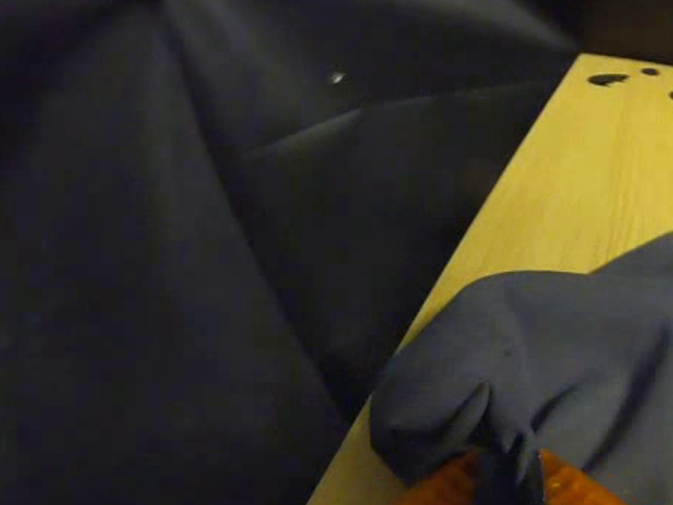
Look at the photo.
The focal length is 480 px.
Q1. What's the camera depth reading for the surface at (152, 219), in centimeters? Use a full sentence.
A1. From where the picture was taken, the surface at (152, 219) is about 44.5 cm away.

Q2. Looking at this photo, what's the depth of the surface at (354, 256), in centimeters? Use a full sentence.
A2. The camera is separated from the surface at (354, 256) by 57.5 cm.

Q3. Which has the larger distance to the camera, the surface at (257, 71) or the surface at (493, 428)? Use a full sentence.
A3. Comparing how far the surface at (257, 71) and the surface at (493, 428) are from the camera, the farther is the surface at (257, 71).

Q4. camera to the surface at (424, 65) distance pls
In centimeters, please. Use a full sentence.
A4. The distance between the camera and the surface at (424, 65) comes out to 49.2 cm.

